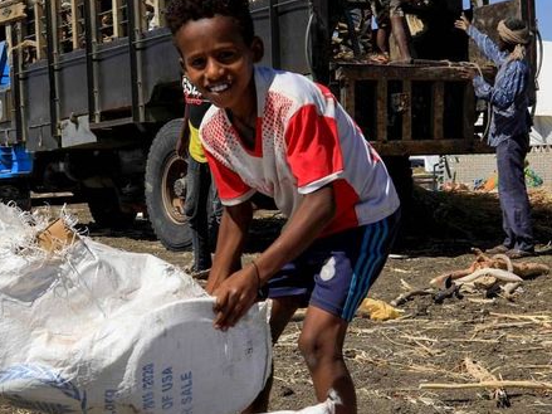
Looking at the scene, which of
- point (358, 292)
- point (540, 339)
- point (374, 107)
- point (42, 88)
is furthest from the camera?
point (42, 88)

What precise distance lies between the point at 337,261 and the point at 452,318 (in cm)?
367

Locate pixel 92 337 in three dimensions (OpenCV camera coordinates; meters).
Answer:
(-0.43, 0.31, 2.42)

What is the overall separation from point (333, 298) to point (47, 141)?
918cm

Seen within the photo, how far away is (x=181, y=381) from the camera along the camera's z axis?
252 centimetres

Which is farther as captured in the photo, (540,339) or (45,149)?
(45,149)

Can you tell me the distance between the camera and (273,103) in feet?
8.83

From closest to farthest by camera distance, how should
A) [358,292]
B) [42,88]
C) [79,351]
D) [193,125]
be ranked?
[79,351]
[358,292]
[193,125]
[42,88]

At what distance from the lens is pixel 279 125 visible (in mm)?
2696

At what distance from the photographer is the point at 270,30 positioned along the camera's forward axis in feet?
27.0

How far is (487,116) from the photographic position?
9.61m

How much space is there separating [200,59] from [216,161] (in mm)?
400

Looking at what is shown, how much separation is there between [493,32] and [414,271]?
2.74 meters

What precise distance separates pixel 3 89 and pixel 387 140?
5598mm

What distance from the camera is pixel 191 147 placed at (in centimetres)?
703

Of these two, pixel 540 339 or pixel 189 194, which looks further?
pixel 189 194

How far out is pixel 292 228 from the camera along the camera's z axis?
103 inches

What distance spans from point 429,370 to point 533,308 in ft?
6.02

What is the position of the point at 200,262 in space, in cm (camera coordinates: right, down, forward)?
(-56, 41, 773)

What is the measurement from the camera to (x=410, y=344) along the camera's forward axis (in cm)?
566

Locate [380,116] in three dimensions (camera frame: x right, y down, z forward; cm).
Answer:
(85, -74, 866)

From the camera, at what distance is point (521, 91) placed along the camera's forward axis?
8.69 meters
